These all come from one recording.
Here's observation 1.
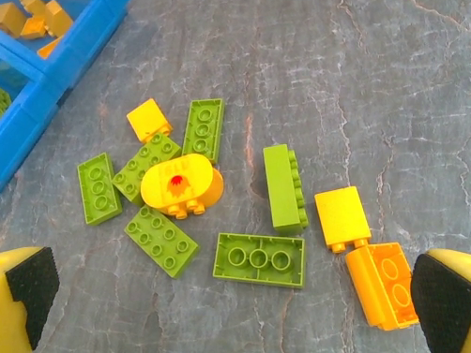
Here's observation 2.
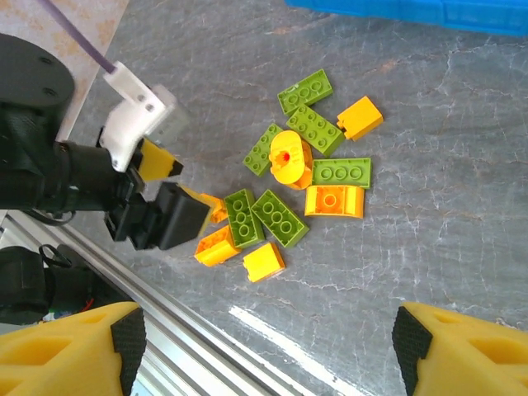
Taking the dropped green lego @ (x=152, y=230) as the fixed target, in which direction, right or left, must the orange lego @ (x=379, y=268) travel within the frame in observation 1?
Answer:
left
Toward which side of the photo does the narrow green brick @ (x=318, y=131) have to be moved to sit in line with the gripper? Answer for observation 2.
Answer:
left
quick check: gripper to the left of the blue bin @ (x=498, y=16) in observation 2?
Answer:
Yes
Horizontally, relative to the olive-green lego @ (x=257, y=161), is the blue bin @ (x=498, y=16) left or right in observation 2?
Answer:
right
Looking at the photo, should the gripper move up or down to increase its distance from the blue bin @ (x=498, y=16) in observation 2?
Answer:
down
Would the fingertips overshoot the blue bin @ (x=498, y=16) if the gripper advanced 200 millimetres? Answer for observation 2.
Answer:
No
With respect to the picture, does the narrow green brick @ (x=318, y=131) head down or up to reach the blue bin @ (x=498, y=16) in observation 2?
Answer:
up
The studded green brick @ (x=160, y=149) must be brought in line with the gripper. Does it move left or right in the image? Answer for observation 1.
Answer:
right
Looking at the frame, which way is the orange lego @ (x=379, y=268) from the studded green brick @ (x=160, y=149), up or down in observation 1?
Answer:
down
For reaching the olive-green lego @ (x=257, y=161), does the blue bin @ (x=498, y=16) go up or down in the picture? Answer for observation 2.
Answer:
down
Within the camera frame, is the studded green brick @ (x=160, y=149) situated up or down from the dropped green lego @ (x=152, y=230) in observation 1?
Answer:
up
